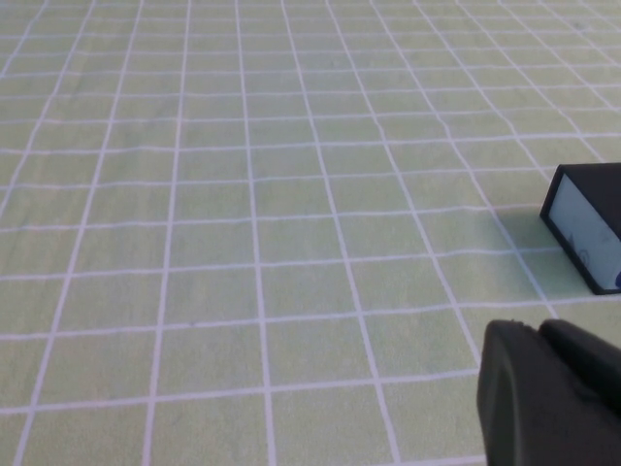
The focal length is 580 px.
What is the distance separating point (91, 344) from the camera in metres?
0.270

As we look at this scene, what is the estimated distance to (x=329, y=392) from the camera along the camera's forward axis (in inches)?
9.92

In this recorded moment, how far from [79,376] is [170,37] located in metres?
0.392

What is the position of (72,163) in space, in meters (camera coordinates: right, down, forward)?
(-0.154, -0.051, 0.386)

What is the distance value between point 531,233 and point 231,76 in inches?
11.12

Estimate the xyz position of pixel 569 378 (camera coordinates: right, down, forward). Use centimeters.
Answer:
(3.9, 2.0, 8.9)

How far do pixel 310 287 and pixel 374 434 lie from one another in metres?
0.087

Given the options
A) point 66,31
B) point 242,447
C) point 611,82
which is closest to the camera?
point 242,447

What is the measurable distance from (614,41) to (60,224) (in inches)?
20.42

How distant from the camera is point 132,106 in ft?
1.471

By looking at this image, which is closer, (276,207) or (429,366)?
(429,366)

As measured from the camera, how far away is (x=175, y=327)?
27.9 cm

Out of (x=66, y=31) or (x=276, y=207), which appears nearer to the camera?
(x=276, y=207)

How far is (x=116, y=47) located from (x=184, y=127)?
16.6 centimetres

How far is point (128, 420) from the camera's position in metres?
0.240

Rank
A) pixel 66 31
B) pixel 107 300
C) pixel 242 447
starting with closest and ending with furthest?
1. pixel 242 447
2. pixel 107 300
3. pixel 66 31

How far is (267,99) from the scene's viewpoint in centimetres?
46.3

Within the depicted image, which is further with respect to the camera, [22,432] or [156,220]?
[156,220]

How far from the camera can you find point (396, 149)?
405 millimetres

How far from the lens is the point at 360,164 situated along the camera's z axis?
1.282ft

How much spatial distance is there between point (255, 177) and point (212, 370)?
155mm

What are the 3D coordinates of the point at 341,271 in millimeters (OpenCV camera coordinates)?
(18, 16, 311)

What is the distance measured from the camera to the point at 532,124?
17.08 inches
